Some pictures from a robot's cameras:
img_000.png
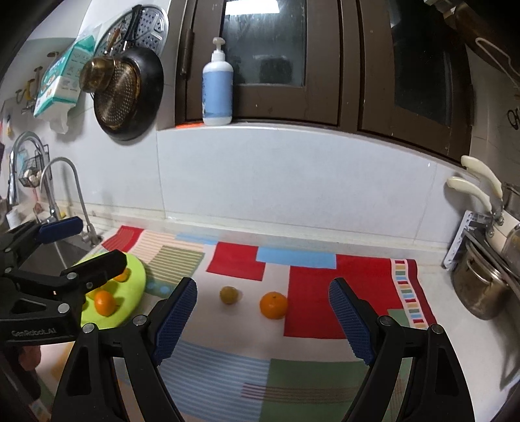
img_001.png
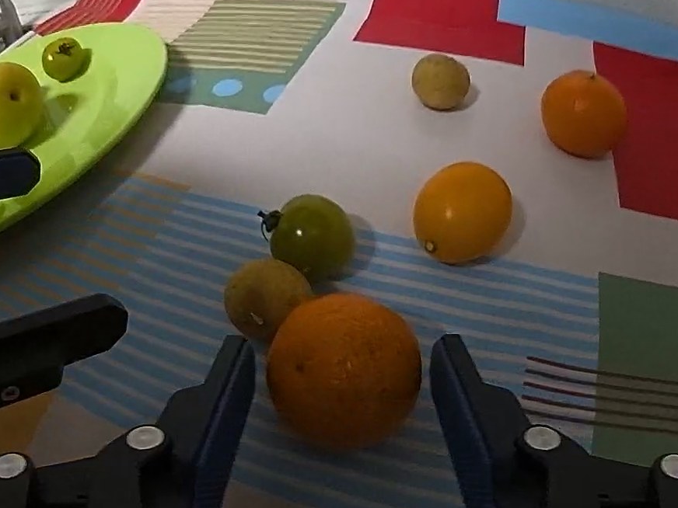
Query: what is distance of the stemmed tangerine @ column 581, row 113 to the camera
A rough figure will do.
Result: 19 centimeters
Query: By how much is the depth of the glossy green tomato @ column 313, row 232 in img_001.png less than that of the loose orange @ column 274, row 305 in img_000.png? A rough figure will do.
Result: 11 centimeters
